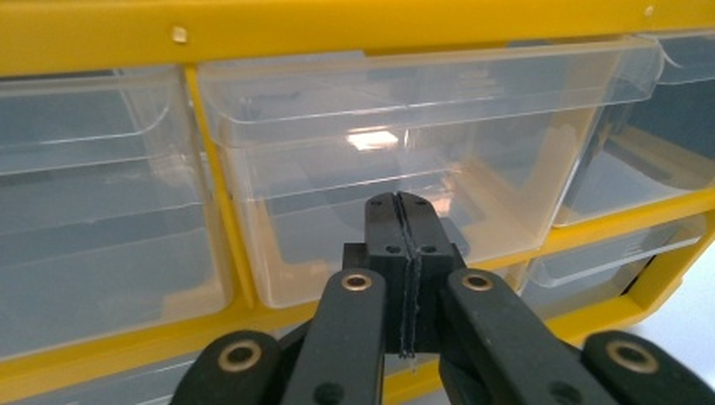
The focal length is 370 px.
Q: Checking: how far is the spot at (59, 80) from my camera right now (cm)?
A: About 6.9 cm.
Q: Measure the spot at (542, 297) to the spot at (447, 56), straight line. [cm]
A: About 17.4 cm.
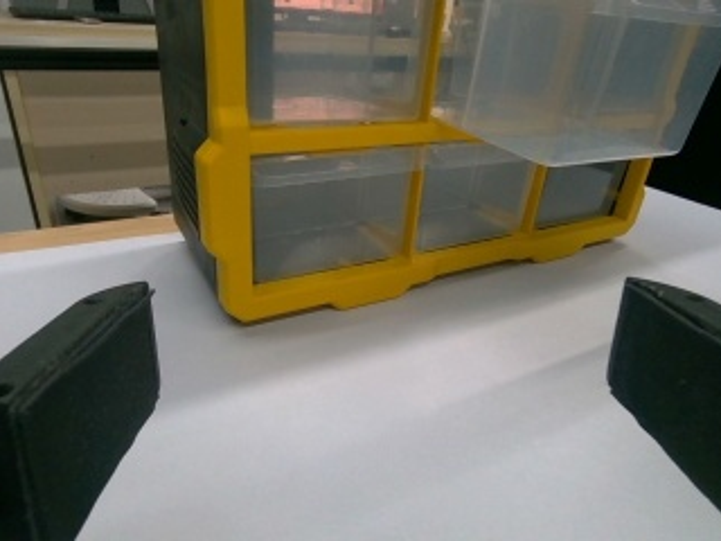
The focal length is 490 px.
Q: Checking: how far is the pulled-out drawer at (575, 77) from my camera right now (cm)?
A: About 23.0 cm.
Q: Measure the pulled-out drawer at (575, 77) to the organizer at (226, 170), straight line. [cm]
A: About 17.2 cm.
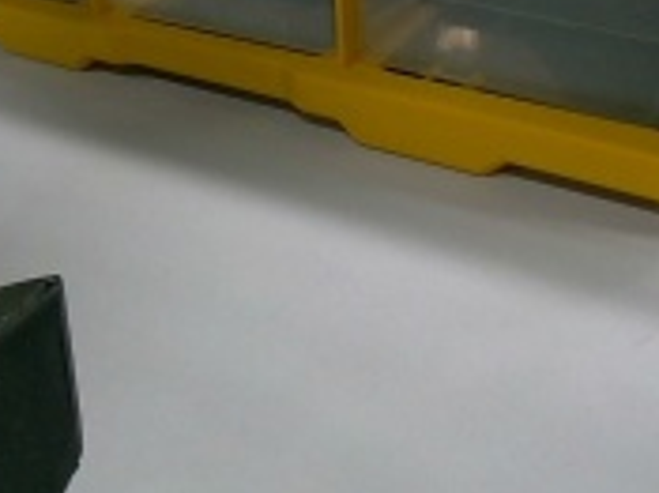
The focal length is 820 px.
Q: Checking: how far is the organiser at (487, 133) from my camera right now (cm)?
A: About 26.4 cm.
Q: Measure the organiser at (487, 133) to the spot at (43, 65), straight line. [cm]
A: About 21.1 cm.
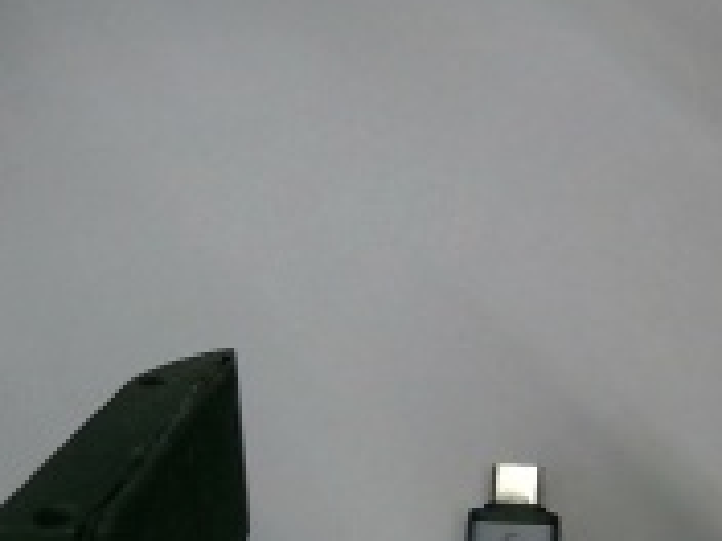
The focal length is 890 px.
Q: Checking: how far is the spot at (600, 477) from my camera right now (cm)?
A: About 13.7 cm.
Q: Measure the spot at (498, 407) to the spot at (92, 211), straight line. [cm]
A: About 9.6 cm.
